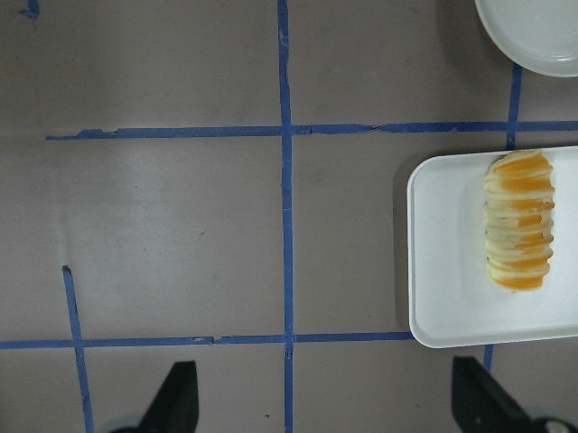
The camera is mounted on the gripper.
Q1. Depth estimate for point <366, 388>, please. In millimeters, please. Format: JSON
A1. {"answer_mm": 508}

Q2. Give an estimate of the distance between point <247, 205> and point <366, 60>. In millimeters, please. Format: JSON
A2. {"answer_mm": 194}

Q3. How far is point <298, 62> from point <366, 388>? In millimeters, please. Format: JSON
A3. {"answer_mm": 385}

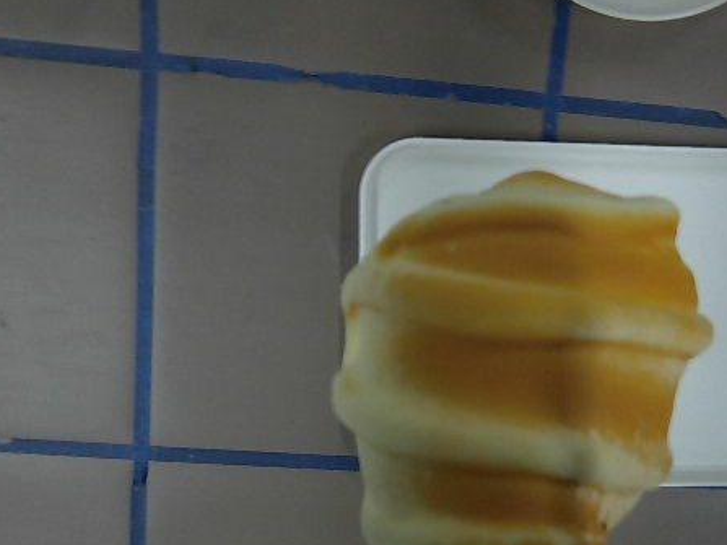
Q4. Depth estimate for point <545, 420>, please. In millimeters, please. Format: JSON
A4. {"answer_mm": 127}

Q5. Give an estimate of the distance between point <675, 38> and point <43, 514>. In millimeters, please. Format: JSON
A5. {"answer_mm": 498}

Q6. How far is point <274, 443> from point <535, 113>? In millimeters, please. Format: JSON
A6. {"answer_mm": 266}

